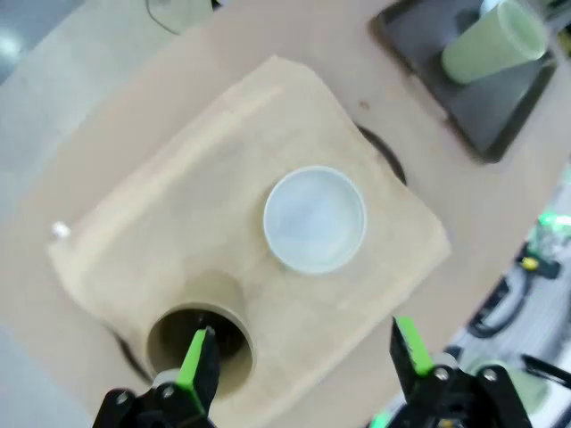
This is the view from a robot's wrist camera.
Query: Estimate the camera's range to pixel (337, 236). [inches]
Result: About 14.9 inches
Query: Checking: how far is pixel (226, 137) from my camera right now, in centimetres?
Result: About 36.3 centimetres
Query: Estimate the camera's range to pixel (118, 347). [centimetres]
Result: About 36.2 centimetres
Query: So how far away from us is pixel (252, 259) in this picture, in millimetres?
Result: About 381 millimetres
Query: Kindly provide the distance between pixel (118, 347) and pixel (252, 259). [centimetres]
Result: About 21.5 centimetres
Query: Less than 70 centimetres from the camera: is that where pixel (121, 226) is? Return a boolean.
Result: True
